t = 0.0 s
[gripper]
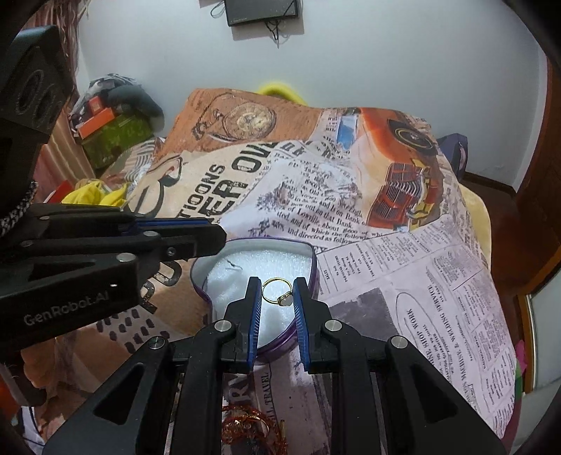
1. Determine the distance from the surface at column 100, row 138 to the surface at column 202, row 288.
159.8 centimeters.
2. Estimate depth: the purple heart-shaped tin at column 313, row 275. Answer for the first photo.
15.3 centimeters.
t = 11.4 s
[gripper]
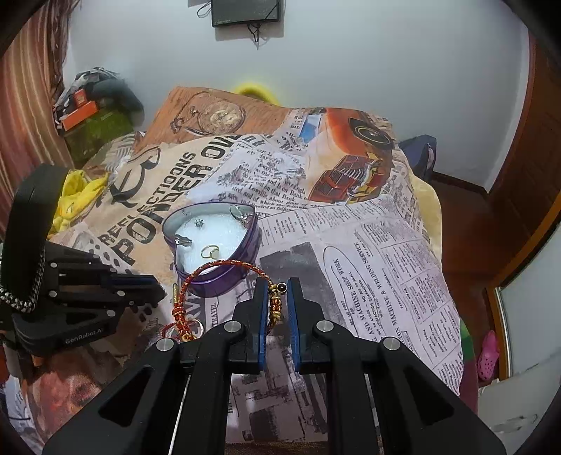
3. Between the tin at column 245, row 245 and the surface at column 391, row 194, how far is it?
25.7 centimeters.
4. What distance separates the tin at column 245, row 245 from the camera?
19.6 centimeters.
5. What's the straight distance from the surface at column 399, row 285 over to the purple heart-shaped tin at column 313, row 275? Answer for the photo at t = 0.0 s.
8.2 centimeters.
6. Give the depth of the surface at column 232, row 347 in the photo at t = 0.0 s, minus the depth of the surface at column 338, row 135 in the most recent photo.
-44.9 centimeters.
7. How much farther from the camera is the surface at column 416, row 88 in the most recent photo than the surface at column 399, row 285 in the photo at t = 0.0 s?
75.6 centimeters.
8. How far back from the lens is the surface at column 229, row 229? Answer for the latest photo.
22.0 centimeters.
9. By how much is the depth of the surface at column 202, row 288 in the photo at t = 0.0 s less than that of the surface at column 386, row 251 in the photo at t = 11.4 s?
5.7 centimeters.
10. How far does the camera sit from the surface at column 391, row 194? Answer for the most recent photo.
31.1 centimeters.
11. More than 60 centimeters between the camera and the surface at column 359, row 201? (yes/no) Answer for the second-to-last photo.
No.
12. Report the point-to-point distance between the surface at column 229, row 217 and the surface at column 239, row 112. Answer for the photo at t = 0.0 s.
39.4 centimeters.
